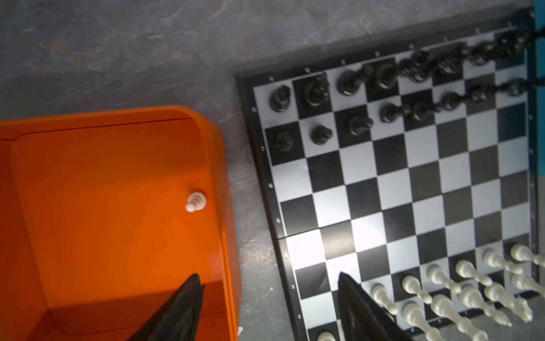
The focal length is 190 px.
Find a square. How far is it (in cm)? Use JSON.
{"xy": [330, 199], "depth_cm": 17.7}
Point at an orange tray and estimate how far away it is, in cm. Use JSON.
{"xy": [105, 243], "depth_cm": 17.8}
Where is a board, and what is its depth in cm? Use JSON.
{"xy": [402, 198], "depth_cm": 18.3}
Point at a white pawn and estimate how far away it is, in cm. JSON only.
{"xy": [411, 283], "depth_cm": 18.7}
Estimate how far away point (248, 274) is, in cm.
19.7
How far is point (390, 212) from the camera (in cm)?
18.4
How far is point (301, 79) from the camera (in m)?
0.16
